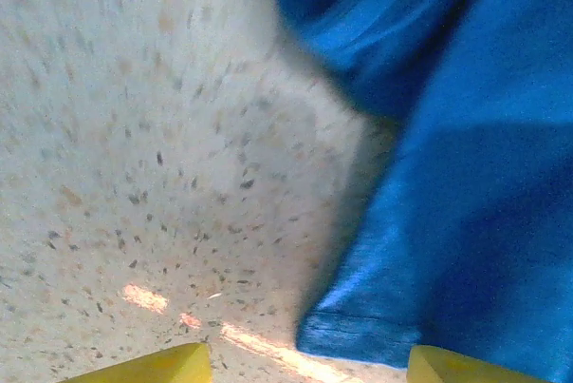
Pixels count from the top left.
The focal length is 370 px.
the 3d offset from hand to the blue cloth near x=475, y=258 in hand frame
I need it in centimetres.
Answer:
The move is 5.4 cm right, 0.9 cm up and 3.6 cm forward.
